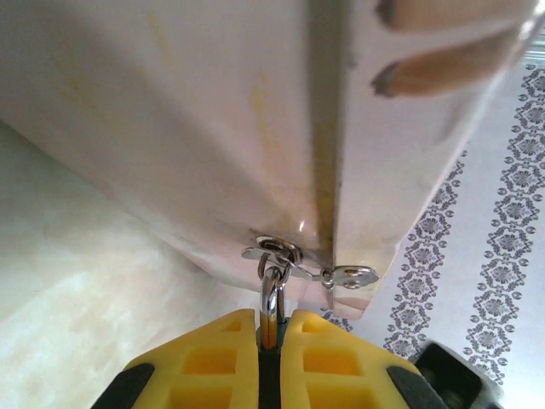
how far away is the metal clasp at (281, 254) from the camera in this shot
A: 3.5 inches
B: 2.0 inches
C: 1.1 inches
A
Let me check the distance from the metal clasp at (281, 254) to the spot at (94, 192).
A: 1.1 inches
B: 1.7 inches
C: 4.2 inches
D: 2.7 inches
D
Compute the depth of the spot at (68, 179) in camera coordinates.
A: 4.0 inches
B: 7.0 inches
A
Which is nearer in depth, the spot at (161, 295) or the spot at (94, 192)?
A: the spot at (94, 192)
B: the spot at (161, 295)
A
